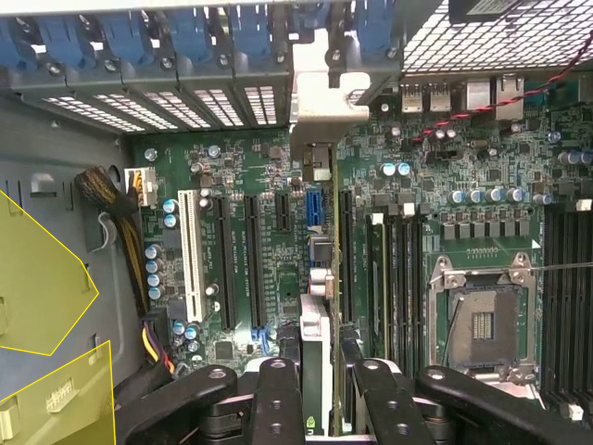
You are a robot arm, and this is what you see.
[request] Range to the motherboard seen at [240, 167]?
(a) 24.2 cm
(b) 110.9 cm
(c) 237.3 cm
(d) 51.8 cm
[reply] (a)
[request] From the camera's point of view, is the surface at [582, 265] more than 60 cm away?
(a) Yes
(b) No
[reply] (b)
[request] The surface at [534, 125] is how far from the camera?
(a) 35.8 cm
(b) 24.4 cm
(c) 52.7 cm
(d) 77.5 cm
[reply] (b)
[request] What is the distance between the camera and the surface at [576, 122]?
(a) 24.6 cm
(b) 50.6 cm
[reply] (a)
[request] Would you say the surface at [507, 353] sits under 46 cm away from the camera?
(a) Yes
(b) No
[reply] (a)
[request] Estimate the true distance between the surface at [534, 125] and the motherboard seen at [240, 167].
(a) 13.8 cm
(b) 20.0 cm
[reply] (b)
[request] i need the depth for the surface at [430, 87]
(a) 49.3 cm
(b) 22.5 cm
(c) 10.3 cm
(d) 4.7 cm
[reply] (b)
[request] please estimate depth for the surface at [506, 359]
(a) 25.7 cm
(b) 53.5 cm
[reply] (a)
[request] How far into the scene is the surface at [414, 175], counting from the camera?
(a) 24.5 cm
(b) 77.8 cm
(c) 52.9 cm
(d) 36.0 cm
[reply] (a)
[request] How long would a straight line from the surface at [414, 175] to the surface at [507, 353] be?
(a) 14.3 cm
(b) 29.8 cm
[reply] (a)
